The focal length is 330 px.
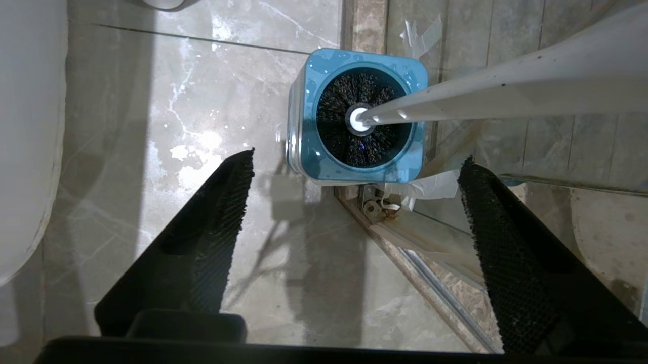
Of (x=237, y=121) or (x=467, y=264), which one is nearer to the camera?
(x=467, y=264)

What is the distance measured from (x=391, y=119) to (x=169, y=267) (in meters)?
0.169

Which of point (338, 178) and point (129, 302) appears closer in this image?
point (129, 302)

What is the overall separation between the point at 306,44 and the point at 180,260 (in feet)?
1.274

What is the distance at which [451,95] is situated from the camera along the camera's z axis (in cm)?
13.1

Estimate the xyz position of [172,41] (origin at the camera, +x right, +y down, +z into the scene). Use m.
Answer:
(-0.176, -0.162, 0.378)

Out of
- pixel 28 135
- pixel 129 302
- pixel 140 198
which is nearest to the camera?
pixel 129 302

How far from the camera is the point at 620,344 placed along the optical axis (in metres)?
0.064

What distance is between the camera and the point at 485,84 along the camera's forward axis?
0.108 metres

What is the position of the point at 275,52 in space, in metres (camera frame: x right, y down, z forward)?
(-0.061, -0.160, 0.406)

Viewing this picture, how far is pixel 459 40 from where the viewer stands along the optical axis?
0.438 metres

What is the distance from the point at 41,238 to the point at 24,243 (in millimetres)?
16

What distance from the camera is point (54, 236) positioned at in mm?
372

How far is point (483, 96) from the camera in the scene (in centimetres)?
11.2

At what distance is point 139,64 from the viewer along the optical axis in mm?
372

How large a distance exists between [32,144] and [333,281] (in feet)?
1.242

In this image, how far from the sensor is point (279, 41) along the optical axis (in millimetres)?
406

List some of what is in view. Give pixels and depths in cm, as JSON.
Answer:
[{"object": "brush", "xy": [361, 119], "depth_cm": 25.5}]
